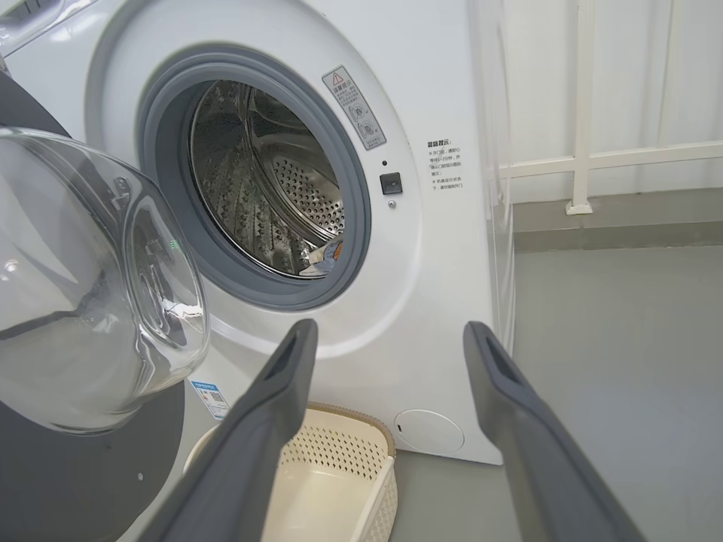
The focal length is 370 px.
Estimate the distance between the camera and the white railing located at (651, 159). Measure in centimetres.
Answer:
~88.4 cm
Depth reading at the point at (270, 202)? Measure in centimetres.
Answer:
~77.3 cm
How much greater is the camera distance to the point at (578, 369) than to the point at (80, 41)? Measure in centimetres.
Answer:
~25.9 cm
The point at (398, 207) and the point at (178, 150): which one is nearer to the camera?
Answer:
the point at (398, 207)
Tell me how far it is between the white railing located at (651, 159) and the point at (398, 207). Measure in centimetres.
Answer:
~88.9 cm
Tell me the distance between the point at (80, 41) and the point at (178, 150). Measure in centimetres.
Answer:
~14.9 cm
